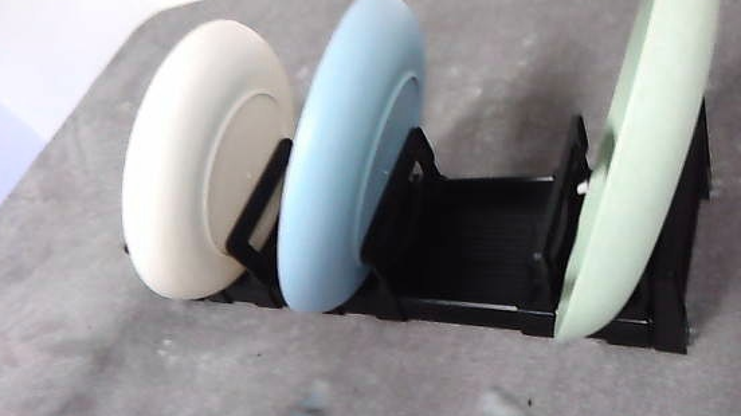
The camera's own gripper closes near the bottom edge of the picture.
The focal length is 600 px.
Wrist-cam up/down from the gripper's centerline toward the blue plate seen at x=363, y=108: up
forward distance from the fingertips along the tool axis to the blue plate: 19.0 cm
sideways alignment to the blue plate: 2.1 cm to the left
